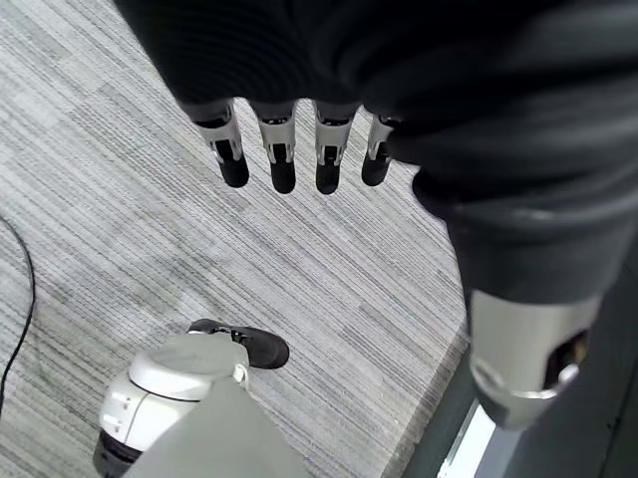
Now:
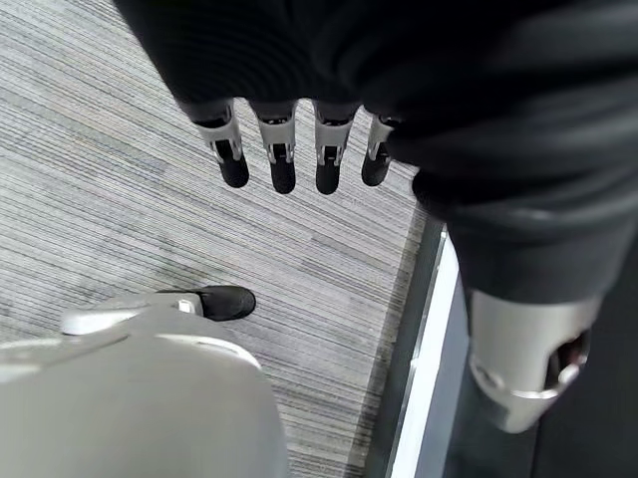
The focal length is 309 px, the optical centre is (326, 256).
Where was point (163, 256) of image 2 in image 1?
[219, 287]
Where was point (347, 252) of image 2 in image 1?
[391, 330]
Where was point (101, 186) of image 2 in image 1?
[187, 209]
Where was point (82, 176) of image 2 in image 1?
[174, 197]
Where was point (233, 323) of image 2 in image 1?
[262, 371]
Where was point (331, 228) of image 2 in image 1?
[382, 302]
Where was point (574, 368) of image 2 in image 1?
on the gripper
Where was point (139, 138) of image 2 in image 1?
hidden
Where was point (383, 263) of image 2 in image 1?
[425, 353]
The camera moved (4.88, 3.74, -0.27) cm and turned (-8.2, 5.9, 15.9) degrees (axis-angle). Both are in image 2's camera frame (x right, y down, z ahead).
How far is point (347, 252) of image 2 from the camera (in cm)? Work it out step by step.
Match in image 1: (391, 330)
Lens distortion: small
Without the rotation = (391, 330) rotated by (8.2, -5.9, -15.9) degrees = (369, 269)
Disparity in x = 369 − 347 = 22 px
Pixels from centre = 369 − 326 = 43 px
Depth = (focal length × move right − pixels from centre × move ahead) ÷ disparity = (309 × 4.88 − 43 × (-0.27)) ÷ 22 = (1507.92 − (-11.61)) ÷ 22 = 1519.53 ÷ 22 = 69.1 cm
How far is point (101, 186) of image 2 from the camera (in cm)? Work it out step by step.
Match in image 1: (187, 209)
Lens distortion: small
Without the rotation = (187, 209) rotated by (8.2, -5.9, -15.9) degrees = (128, 207)
Disparity in x = 128 − 101 = 27 px
Pixels from centre = 128 − 326 = -198 px
Depth = (focal length × move right − pixels from centre × move ahead) ÷ disparity = (309 × 4.88 − (-198) × (-0.27)) ÷ 27 = (1507.92 − 53.46) ÷ 27 = 1454.46 ÷ 27 = 53.9 cm
